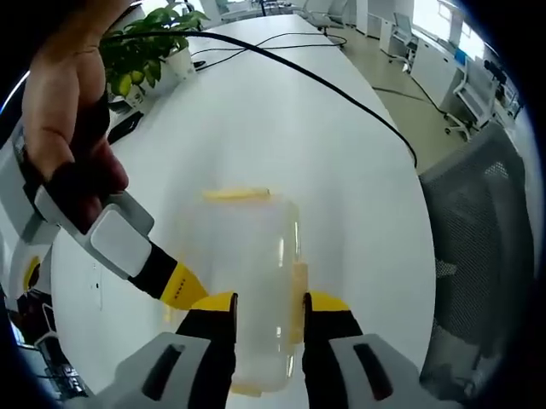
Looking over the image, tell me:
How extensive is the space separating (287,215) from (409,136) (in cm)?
167.6

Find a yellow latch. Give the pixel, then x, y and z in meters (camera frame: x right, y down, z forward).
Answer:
[236, 196], at (-0.044, -0.019, 0.229)

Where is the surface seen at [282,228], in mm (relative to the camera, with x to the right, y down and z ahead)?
(14, 20, 207)

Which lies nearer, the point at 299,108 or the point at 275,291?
the point at 275,291

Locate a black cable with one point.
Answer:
(341, 94)

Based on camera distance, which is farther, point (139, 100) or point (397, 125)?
point (397, 125)

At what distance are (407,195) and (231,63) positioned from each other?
1.808 feet

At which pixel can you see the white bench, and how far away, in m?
(281, 128), 0.261 m

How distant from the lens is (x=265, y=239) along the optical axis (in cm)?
20.6

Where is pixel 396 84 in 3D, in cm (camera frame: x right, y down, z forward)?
(156.3, -157.3, 140.3)

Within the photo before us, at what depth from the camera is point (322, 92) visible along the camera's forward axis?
0.935 feet

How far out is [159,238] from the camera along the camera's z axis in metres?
0.228

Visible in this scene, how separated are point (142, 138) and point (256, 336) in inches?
18.00

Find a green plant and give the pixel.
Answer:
[149,51]

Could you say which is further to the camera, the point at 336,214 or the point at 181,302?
the point at 336,214

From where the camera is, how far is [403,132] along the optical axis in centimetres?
117.6

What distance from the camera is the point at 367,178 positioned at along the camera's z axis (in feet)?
0.699

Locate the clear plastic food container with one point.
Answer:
(247, 290)

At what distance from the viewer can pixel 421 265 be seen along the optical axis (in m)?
0.163

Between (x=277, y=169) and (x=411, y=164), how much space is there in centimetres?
21.2

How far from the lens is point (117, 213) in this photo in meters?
0.061

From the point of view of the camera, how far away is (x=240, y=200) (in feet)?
0.747
